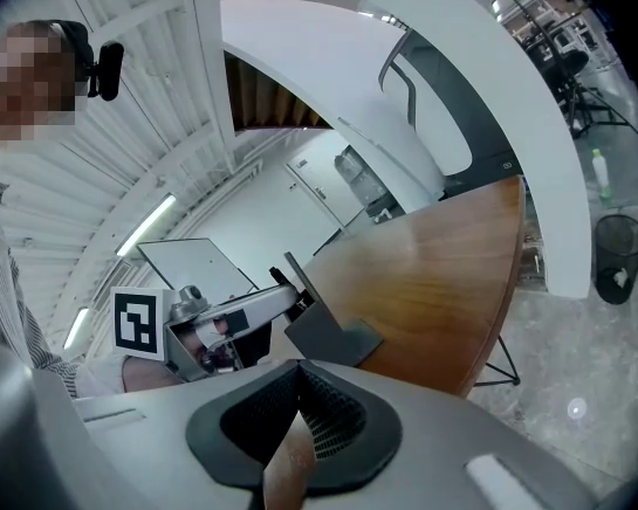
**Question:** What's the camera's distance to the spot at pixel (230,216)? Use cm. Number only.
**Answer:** 321.7

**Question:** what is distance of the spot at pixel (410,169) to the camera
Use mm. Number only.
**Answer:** 1052

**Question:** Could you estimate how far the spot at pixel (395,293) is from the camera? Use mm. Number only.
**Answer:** 263

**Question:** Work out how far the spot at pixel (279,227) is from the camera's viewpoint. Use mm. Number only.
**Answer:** 3488

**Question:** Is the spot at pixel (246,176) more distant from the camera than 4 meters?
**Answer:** no

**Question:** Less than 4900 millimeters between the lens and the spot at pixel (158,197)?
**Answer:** yes

